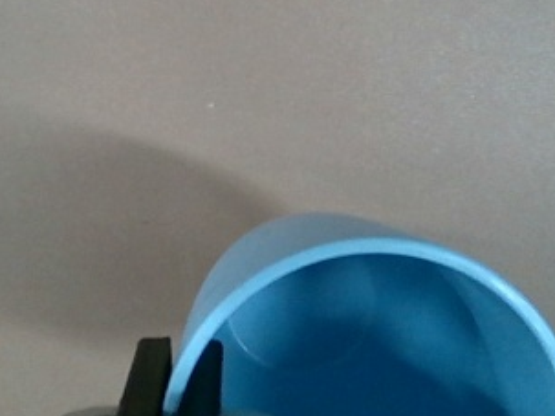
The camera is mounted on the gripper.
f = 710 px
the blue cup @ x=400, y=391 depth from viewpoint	20.9 centimetres.
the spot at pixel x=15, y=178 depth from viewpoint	24.5 centimetres.
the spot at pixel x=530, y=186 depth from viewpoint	26.6 centimetres.
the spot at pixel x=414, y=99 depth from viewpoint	25.5 centimetres.
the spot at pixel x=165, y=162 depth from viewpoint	25.0 centimetres.
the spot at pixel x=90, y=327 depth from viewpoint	25.9 centimetres.
